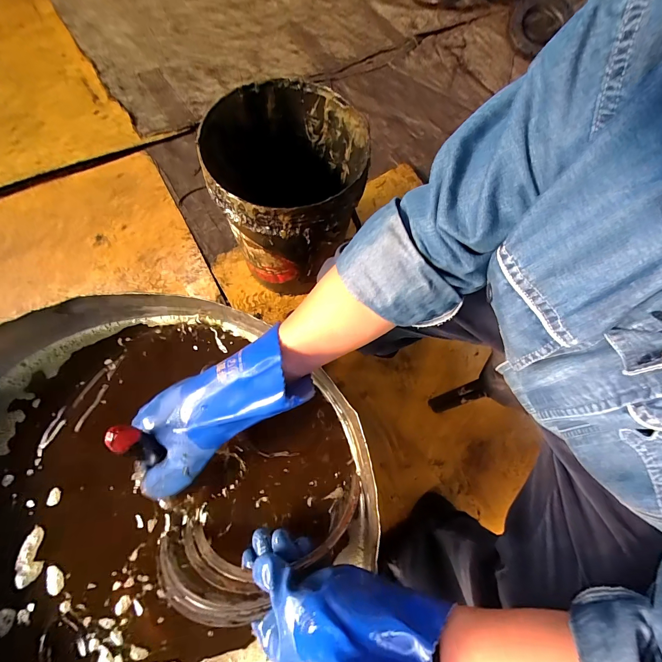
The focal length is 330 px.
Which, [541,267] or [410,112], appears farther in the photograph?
[410,112]

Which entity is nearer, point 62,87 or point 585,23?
point 585,23

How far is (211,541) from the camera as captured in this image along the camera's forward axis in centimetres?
40.2

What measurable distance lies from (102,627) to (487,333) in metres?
0.567

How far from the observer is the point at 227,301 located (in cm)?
81.4

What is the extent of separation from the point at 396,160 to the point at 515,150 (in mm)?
844

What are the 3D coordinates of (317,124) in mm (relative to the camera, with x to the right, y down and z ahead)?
(-25, -397, 639)

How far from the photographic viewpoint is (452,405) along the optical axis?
2.314ft

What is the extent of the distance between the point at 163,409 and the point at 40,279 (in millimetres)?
765

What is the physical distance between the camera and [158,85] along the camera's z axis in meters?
0.961

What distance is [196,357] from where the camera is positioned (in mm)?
484

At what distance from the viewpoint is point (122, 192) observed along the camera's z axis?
887 millimetres

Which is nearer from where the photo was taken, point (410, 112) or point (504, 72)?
point (410, 112)

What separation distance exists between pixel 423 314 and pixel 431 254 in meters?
0.062

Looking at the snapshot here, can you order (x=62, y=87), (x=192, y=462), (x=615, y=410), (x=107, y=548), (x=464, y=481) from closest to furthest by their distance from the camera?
1. (x=615, y=410)
2. (x=192, y=462)
3. (x=107, y=548)
4. (x=464, y=481)
5. (x=62, y=87)

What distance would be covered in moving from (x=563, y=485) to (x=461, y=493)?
37.5cm

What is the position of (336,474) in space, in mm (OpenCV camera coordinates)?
(8, 188, 437)

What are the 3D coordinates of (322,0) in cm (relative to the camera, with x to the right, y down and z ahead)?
(-2.5, -95.2, 96.0)

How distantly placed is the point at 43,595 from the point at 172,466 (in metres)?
0.254

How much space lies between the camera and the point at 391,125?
970mm

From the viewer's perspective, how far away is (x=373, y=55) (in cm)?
99.4

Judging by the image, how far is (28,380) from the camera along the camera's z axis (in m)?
0.459

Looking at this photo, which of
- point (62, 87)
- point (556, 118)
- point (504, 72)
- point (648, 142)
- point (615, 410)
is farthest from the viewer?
point (504, 72)
